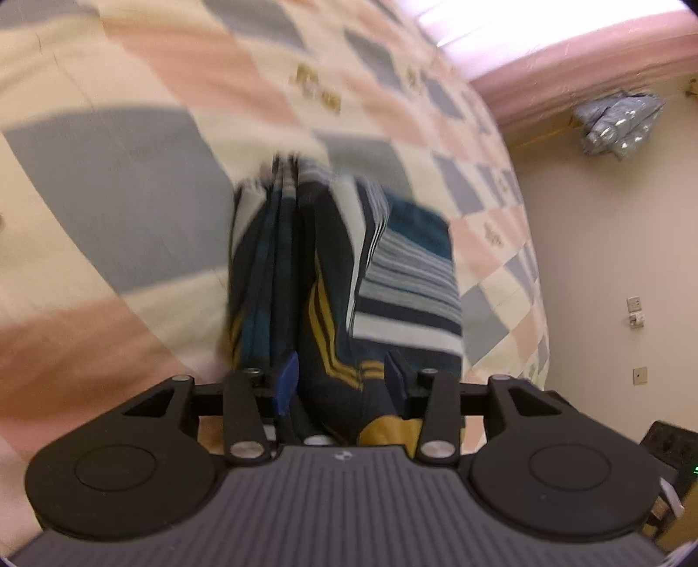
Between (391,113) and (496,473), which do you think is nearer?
(496,473)

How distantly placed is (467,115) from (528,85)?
112.9cm

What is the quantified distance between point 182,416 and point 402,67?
0.683 meters

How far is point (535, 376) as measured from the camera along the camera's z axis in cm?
74.3

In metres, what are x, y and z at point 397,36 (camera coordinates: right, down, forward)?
(0.113, -0.541, 0.568)

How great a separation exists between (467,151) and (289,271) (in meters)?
0.670

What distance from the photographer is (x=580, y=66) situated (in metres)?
1.162

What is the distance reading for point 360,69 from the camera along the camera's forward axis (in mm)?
422

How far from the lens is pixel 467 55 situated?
1317 mm

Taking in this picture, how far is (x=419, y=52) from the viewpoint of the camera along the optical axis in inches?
25.53

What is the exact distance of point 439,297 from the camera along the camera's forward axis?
30.2cm

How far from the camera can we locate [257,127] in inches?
10.11

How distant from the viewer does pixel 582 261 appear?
1.563m

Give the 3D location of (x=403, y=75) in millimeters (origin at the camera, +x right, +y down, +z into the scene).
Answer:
(115, -410, 550)

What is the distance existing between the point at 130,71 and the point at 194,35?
91mm

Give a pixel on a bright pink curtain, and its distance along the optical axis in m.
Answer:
[567, 61], 1.170 m

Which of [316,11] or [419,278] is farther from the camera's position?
[316,11]

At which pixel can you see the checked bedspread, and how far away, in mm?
(131,196), 163 mm

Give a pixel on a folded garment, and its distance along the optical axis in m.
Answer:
(410, 271), 0.286 m
